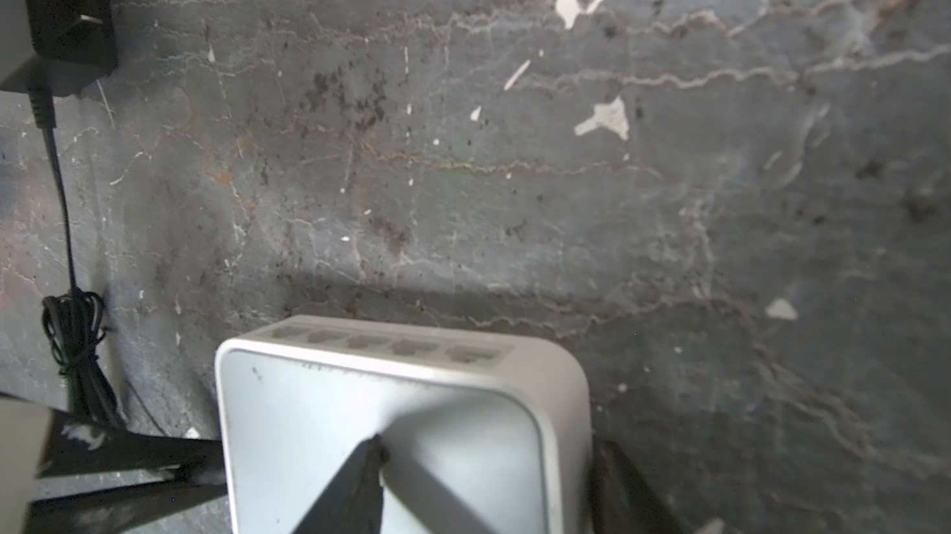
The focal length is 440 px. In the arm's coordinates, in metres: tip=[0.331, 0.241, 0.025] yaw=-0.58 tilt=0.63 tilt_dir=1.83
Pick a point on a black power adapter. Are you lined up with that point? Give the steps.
Black power adapter: at (48, 37)
Where the gripper would land if lowered straight down: (483, 461)
Gap right in the picture ~ -0.184 m
Gap up in the picture ~ 0.109 m
Picture right, in the arm's axes = (cos(yaw), sin(yaw)) = (cos(-0.58), sin(-0.58)) = (0.836, -0.548)
Picture up, in the arm's axes = (-sin(yaw), cos(yaw)) = (0.548, 0.836)
Move = gap right * picture right + gap up * picture up = -0.184 * (0.836, -0.548) + 0.109 * (0.548, 0.836) = (-0.094, 0.192) m
New position = tip + move = (0.331, 0.241) + (-0.094, 0.192) = (0.237, 0.433) m
Length of the move = sqrt((-0.094)**2 + 0.192**2) = 0.214 m
Lined up (within 0.02 m)? 0.214 >= 0.02, so no
